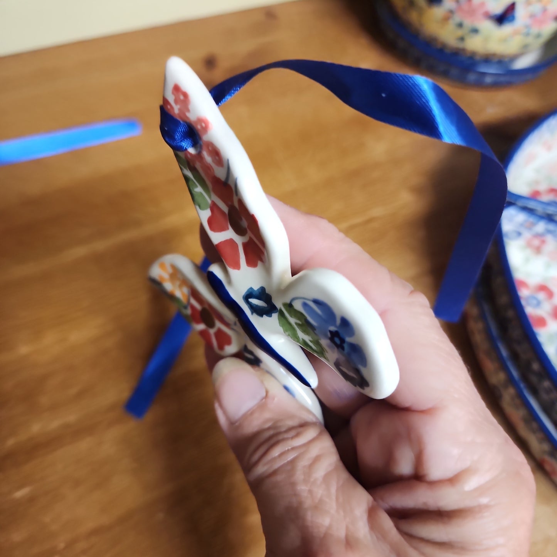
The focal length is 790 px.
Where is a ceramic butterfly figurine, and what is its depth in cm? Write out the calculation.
Location: (260, 269)
Edge pixels: (166, 68), (375, 397)
Apparent span = sqrt((375 - 166)**2 + (397 - 68)**2) = 390 px
Real span ~ 10.0 cm
Depth = focal length * real span / apparent span = 790 * 10.0 / 390 = 20.3 cm
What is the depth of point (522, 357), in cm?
28.4
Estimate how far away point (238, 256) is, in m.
0.215
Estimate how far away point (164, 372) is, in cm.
29.8
